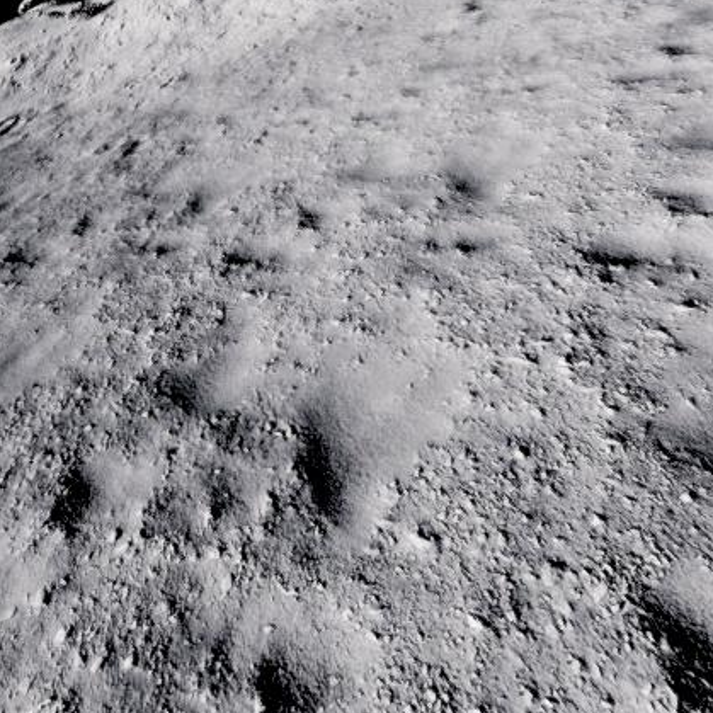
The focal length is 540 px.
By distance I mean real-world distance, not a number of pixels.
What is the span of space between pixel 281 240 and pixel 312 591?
177 inches

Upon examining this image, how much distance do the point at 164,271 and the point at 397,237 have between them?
9.69ft

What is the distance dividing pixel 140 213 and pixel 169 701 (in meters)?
7.36

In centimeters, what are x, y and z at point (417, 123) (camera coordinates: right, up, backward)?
(97, 358, -834)

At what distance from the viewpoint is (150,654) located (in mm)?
3167

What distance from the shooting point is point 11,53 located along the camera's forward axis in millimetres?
22259

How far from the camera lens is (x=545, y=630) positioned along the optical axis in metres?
2.66

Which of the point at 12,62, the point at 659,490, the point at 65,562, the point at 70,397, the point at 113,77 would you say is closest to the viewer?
the point at 659,490

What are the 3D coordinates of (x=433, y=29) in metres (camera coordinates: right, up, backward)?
(1.76, 7.32, -12.14)

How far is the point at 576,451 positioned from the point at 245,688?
232 cm

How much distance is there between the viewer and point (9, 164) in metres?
13.5

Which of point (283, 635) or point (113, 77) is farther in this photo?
point (113, 77)

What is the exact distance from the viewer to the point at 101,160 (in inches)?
458

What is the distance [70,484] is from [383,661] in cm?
291

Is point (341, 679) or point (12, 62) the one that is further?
point (12, 62)

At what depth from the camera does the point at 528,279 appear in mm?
4788

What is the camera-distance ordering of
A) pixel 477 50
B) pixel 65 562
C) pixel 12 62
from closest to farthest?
pixel 65 562, pixel 477 50, pixel 12 62

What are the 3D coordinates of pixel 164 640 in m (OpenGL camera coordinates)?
(-1.09, -1.64, -3.21)

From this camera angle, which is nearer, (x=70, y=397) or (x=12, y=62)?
(x=70, y=397)

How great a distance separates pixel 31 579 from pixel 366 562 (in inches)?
91.0

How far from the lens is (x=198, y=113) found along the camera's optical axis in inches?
487

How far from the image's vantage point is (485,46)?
33.4ft

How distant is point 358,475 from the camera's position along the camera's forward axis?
3.71m
